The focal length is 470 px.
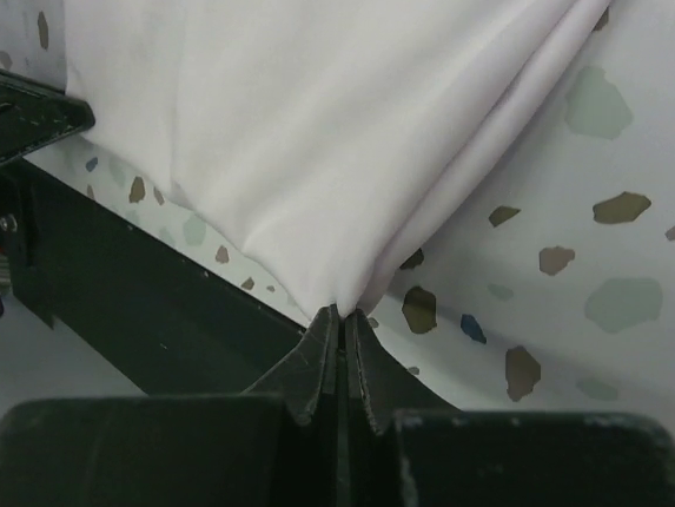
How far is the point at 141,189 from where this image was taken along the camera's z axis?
258 mm

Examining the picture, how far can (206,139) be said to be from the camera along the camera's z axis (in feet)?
0.676

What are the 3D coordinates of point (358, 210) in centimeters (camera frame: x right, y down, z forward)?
(0.8, -1.5, 16.6)

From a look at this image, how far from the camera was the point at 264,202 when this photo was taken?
19.7 centimetres

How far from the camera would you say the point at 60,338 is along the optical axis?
0.372 meters

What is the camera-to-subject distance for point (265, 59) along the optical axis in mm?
179

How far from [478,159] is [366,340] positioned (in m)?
0.066

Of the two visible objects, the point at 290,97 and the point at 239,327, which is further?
the point at 239,327

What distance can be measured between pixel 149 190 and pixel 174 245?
33mm

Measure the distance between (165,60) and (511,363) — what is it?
7.53 inches

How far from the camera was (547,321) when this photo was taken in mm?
144

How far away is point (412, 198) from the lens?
14.8cm

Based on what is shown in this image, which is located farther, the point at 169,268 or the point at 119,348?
the point at 119,348

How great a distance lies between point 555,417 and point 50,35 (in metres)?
0.331

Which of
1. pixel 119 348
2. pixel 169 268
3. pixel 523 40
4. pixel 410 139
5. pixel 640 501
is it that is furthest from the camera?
pixel 119 348

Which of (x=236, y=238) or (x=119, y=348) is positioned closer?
(x=236, y=238)

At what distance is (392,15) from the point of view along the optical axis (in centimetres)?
14.5

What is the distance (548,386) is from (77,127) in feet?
0.829

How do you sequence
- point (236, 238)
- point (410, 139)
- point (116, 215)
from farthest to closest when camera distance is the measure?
1. point (116, 215)
2. point (236, 238)
3. point (410, 139)

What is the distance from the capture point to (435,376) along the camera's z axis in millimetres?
175

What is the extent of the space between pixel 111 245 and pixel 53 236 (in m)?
0.076

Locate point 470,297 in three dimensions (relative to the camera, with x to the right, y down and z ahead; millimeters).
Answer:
(46, 15, 158)

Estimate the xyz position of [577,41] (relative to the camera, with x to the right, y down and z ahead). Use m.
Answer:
(0.063, -0.055, 0.120)
